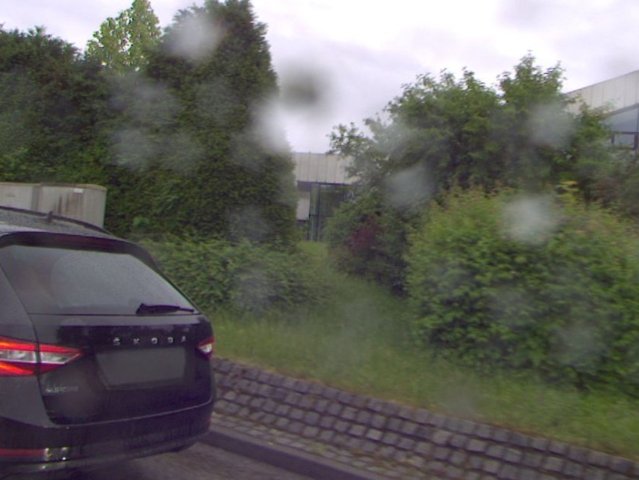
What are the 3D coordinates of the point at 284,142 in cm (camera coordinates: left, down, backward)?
(48, -129, -1049)

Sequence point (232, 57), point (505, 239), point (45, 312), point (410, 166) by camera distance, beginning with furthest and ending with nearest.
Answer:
point (410, 166), point (232, 57), point (505, 239), point (45, 312)

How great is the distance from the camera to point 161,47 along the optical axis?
11.0 m

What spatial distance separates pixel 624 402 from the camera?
6497 millimetres

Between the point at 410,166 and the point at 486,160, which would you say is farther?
the point at 410,166

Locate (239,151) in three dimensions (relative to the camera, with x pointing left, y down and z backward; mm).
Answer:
(1023, -1089, -9770)

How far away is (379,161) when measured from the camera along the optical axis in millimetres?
15366

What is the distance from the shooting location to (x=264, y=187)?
9.85m

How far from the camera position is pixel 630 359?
6.67m

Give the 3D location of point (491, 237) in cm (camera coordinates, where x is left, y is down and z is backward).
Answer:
(-165, -2, -723)

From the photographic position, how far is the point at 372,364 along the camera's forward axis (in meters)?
6.57

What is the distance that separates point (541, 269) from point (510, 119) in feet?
14.5

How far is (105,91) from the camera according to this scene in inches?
439

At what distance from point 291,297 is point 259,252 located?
2.23ft

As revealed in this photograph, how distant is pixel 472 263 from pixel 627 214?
13.1 ft

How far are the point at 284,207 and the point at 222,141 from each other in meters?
1.19

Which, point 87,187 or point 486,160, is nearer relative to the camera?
point 87,187

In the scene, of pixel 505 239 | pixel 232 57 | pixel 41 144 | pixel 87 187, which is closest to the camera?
pixel 505 239

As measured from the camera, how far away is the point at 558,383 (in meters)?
6.94

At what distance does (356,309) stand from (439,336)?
238 centimetres

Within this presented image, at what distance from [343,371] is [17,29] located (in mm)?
8222

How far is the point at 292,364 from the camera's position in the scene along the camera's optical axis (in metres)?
6.52

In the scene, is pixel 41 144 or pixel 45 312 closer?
pixel 45 312
